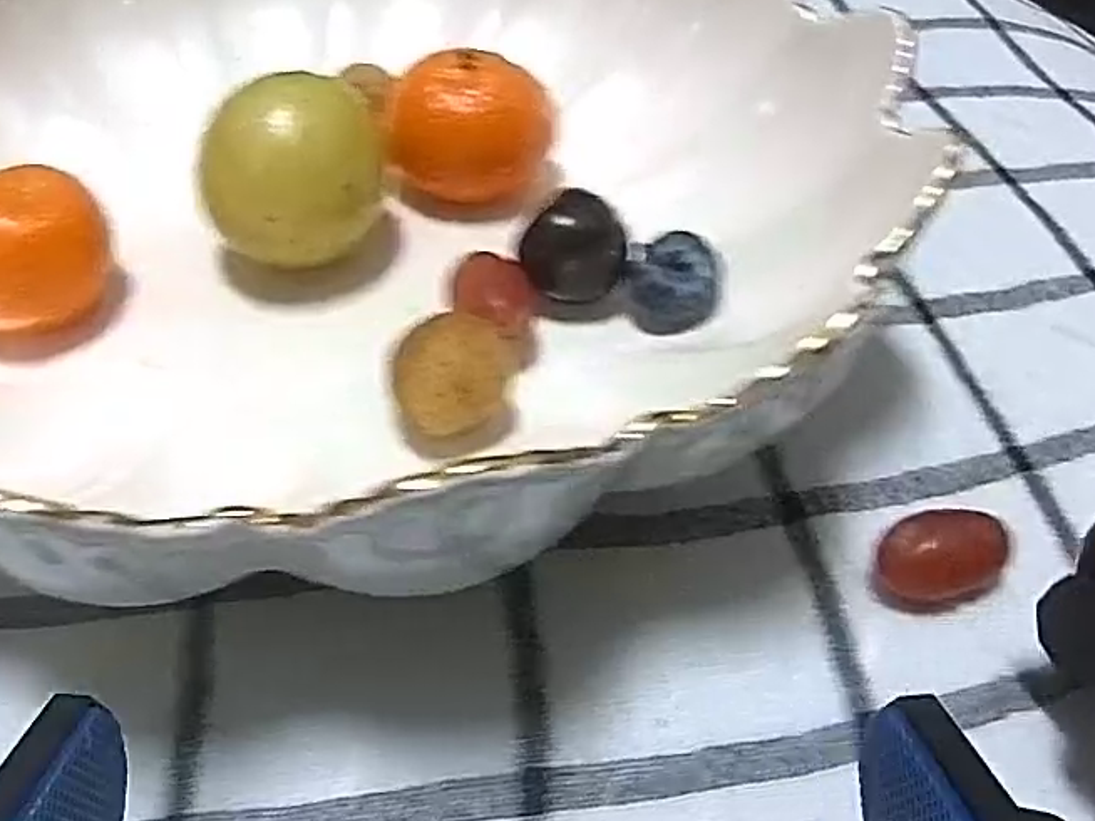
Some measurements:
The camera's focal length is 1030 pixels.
<question>If the white scalloped bowl at (220, 431) were pushed directly toward the centre of the photo, which way would it move in the image, right or left?</question>
<answer>Right</answer>
<question>If you stood in front of the camera, facing it, which way, right or left, would you turn your head to look straight at the green fruit at (295, 151)?</question>
<answer>Right</answer>
